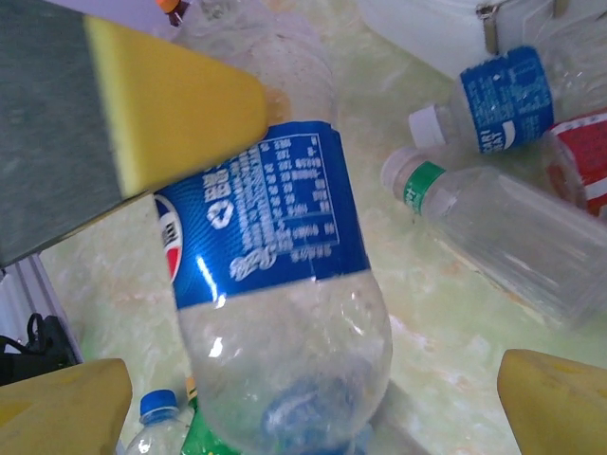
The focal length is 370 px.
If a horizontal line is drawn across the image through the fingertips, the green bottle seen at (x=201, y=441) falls below it.
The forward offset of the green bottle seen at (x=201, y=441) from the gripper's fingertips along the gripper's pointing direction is 10 centimetres.
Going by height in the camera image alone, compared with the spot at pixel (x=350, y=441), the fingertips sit higher.
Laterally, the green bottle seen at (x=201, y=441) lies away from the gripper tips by 8 centimetres left.
